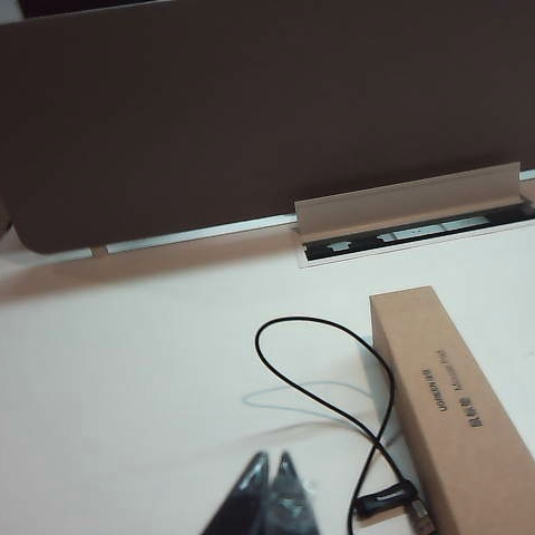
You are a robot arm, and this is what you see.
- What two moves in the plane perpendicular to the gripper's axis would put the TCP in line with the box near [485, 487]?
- right: 10.9 cm / down: 19.5 cm
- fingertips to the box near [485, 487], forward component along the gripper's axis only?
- roughly 14.8 cm
